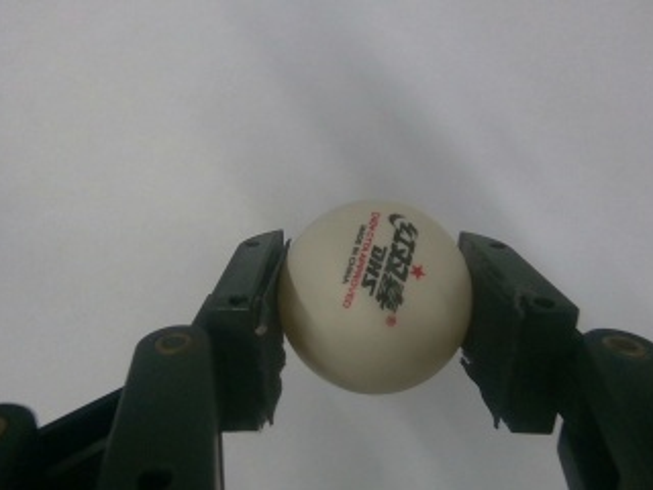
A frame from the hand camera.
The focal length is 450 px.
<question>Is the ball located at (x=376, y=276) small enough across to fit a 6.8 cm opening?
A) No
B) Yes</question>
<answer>B</answer>
